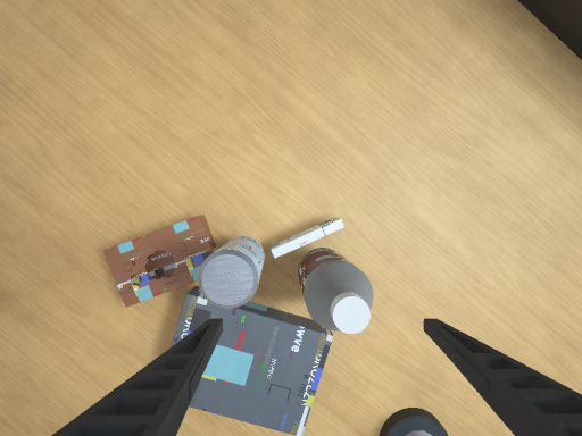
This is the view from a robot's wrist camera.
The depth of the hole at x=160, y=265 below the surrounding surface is 0.016 metres.
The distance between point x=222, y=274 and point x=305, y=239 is 0.123 metres.
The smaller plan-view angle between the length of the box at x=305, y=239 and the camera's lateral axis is 24°.
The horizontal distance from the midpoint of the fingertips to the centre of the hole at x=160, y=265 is 0.160 metres.
